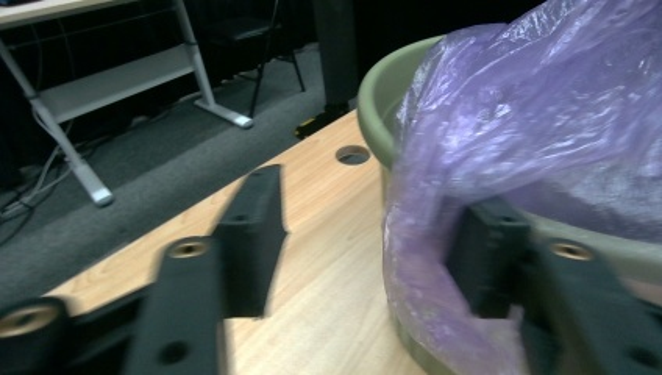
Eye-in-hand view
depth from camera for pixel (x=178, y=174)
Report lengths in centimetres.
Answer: ~157.8 cm.
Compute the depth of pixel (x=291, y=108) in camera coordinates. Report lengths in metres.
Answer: ~2.008 m.
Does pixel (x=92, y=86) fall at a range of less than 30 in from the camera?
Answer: No.
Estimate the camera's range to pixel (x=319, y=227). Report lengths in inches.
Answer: ~14.9 in.
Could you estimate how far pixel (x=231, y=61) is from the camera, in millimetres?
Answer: ~2200 mm.
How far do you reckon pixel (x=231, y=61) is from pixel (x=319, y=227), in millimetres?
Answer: ~2112 mm.
